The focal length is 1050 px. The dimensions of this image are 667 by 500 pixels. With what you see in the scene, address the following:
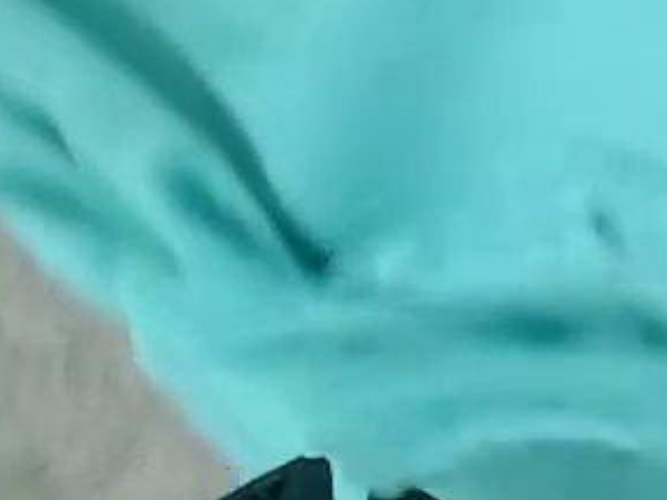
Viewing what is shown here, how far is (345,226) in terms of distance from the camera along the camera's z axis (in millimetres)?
148

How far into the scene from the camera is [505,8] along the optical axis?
0.143 metres

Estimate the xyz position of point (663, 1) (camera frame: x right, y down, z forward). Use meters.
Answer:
(0.045, -0.034, 0.142)

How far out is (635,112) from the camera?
142mm

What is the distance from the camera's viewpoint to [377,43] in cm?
14.3

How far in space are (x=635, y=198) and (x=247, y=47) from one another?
0.057 metres

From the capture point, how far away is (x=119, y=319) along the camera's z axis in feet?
0.541

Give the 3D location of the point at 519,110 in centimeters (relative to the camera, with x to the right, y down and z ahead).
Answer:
(2.5, -1.9, 14.3)

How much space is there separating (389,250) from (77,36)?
0.163ft

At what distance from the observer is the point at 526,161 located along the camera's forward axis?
0.144 metres

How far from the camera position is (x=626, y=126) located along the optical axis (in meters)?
0.142

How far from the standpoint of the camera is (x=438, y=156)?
0.145 m

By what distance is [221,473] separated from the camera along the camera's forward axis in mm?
175

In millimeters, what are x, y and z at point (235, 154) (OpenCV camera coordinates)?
(-13, -13, 145)
